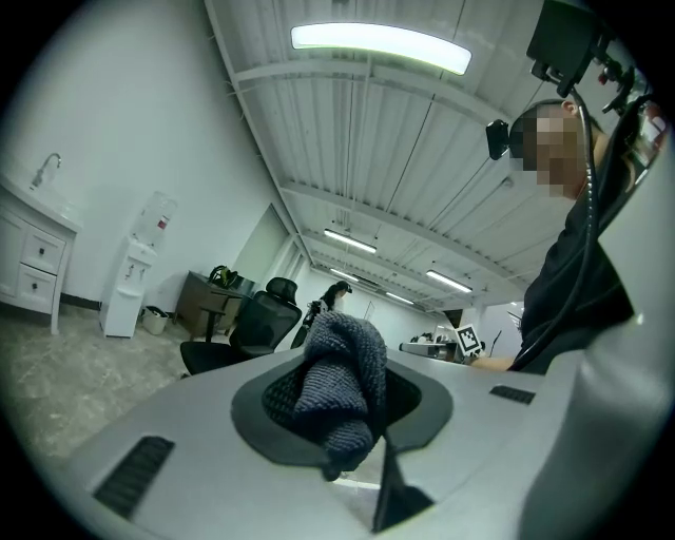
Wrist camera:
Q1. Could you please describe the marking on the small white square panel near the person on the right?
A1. It has a black-and-white, blocky square pattern, like a printed visual marker.

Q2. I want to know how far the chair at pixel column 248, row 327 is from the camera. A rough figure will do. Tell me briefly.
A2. Looks like 1.2 m.

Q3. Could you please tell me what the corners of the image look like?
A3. The corners are dark, giving the wide-angle view a rounded black border.

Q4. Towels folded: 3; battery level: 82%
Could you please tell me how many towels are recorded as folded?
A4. 3 towels

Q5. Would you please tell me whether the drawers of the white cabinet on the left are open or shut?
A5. They are shut.

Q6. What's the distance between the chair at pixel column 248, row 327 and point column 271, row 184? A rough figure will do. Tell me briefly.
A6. Roughly 2.7 m in a straight line.

